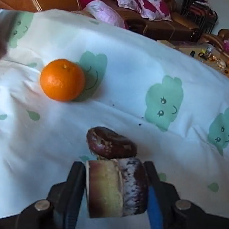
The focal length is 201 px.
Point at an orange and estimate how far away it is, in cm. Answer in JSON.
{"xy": [62, 80], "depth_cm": 18.8}
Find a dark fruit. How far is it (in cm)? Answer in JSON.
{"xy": [111, 144], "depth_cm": 14.7}
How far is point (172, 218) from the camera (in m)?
0.07
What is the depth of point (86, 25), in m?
0.23
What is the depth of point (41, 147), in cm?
15.5
